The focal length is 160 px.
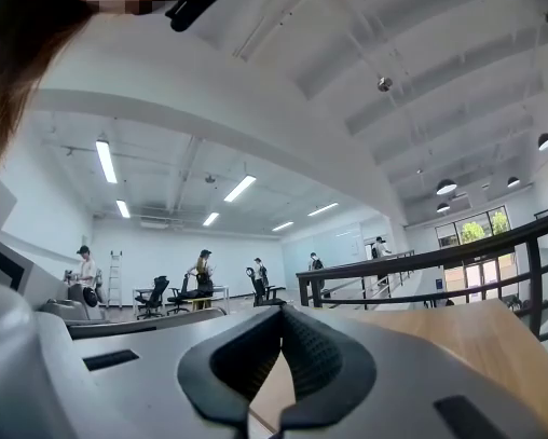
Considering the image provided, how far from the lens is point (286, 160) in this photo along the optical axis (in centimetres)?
172.7

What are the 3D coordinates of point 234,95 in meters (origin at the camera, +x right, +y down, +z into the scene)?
(-0.390, -1.207, 1.356)

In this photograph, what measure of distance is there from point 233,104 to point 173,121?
57.3 cm

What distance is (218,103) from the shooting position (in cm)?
121.0

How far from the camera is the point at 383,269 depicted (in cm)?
83.6

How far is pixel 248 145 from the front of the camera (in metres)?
1.443

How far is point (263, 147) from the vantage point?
58.85 inches

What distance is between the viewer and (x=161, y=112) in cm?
94.6

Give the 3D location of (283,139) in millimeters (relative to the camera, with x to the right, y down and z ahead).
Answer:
(93, -847, 1629)

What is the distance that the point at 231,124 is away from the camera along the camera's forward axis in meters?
1.237

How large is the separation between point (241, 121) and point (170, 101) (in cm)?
59.6

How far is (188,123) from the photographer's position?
3.609 ft

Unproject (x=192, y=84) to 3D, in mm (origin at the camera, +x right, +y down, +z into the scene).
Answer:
(-702, -1152, 1090)

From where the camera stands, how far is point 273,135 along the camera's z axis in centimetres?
154.3
